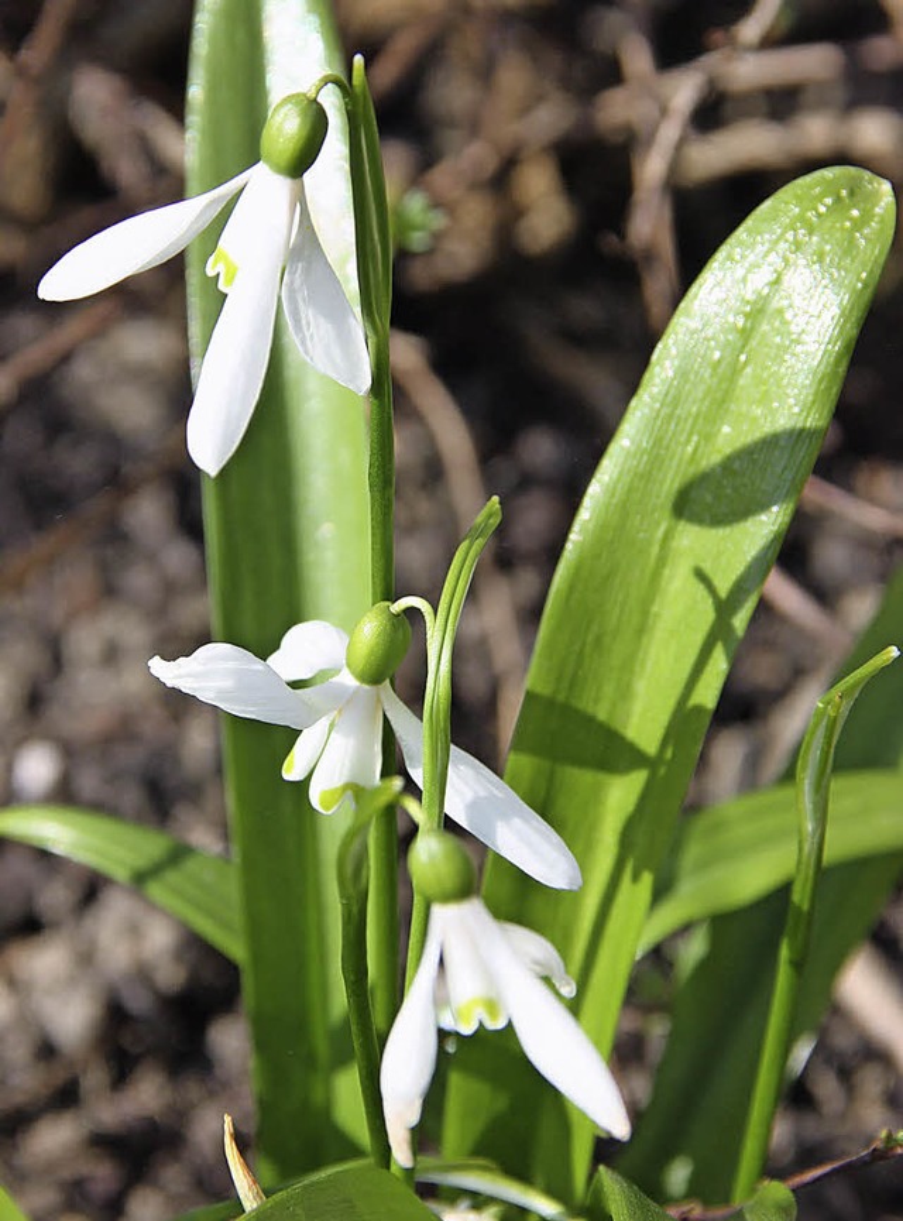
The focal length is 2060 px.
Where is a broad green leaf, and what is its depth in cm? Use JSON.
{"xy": [672, 606], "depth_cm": 21.3}
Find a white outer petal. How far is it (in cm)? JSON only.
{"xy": [241, 339], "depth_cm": 16.9}
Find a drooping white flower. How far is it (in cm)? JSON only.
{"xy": [360, 738], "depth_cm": 18.2}
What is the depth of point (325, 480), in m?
0.243
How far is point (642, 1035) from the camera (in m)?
0.318
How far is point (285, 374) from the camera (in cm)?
24.7
